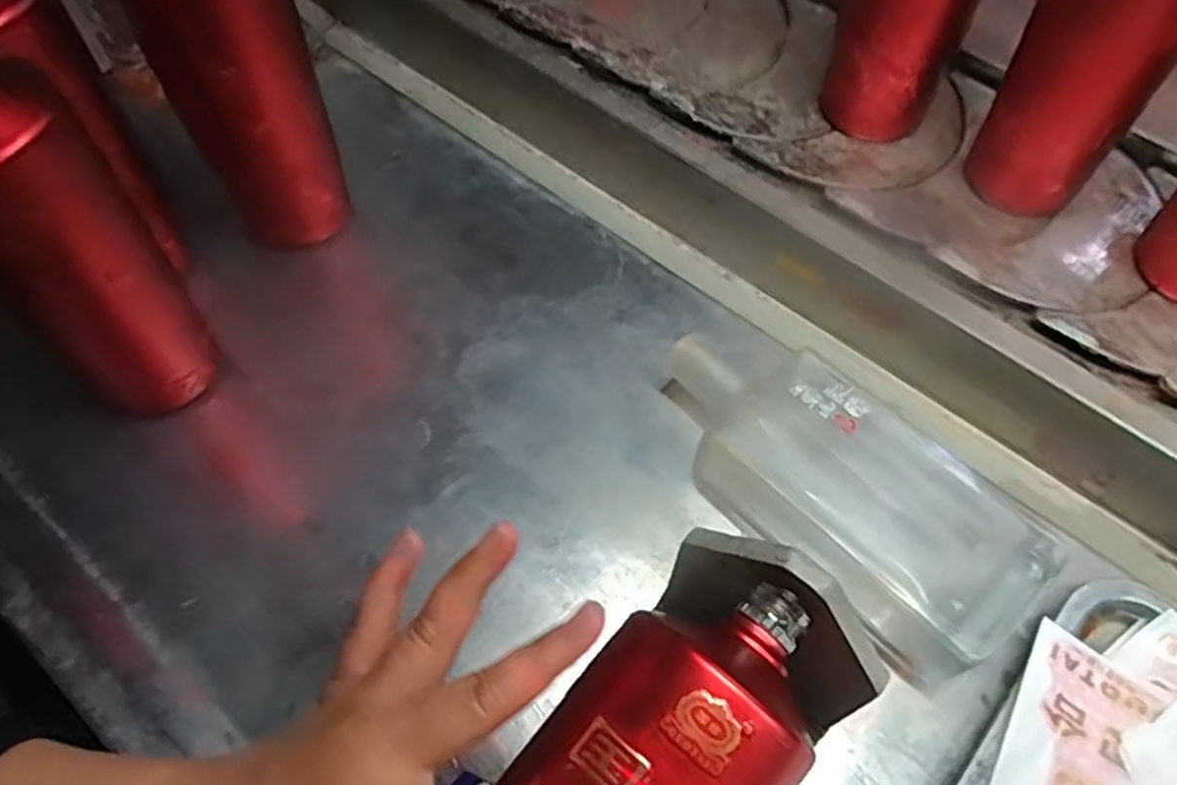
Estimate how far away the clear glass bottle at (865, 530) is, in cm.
41.3
